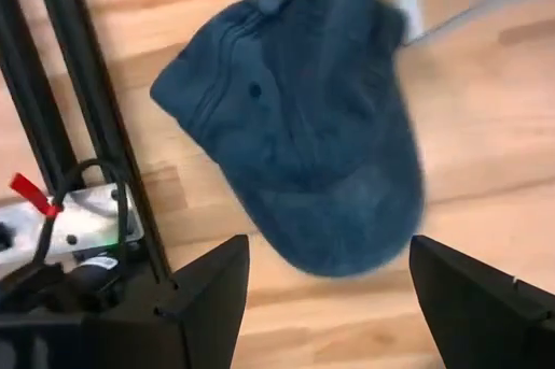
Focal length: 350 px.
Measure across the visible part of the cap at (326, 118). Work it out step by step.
Real size ≈ 14.9 cm
Edge pixels: (235, 192), (395, 64)
Size in the image = √((395 - 235)² + (192 - 64)²) = 205 px
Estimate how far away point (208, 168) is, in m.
0.295
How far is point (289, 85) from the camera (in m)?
0.227
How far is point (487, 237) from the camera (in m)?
0.290
